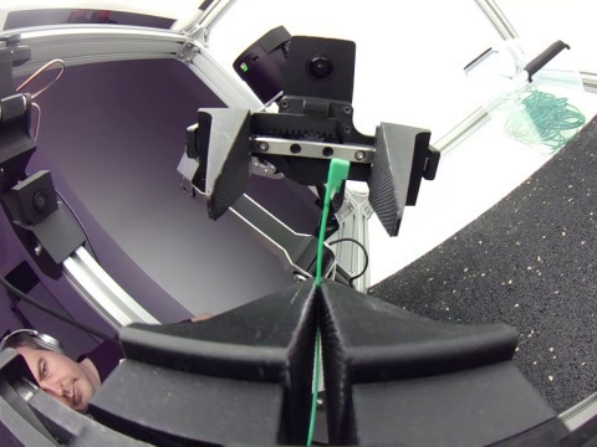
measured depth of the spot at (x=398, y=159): 14 centimetres
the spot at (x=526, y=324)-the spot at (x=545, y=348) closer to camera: the spot at (x=545, y=348)
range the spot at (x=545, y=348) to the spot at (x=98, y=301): 44 centimetres
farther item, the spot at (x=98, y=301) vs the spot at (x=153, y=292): the spot at (x=153, y=292)
